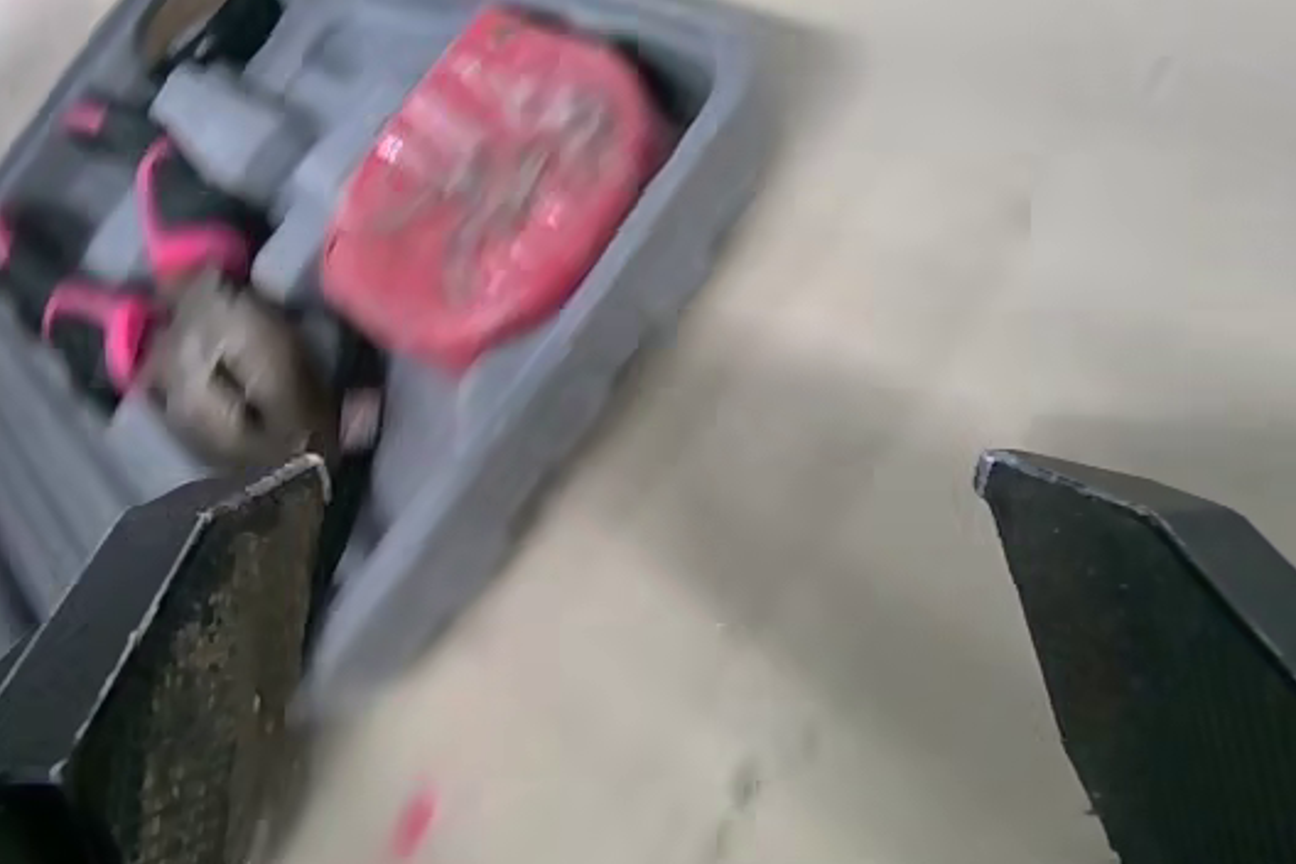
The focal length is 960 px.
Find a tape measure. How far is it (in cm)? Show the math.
Pixel: (487, 180)
Endpoints: (386, 346), (596, 40)
Size in the image = √((596 - 386)² + (346 - 40)²) = 371 px
True size ≈ 6.0 cm
Distance from the camera = focal length · true size / size in the image = 960 · 6.0 / 371 = 15.5 cm
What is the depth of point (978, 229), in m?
0.133
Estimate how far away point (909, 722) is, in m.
0.111
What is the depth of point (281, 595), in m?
0.085
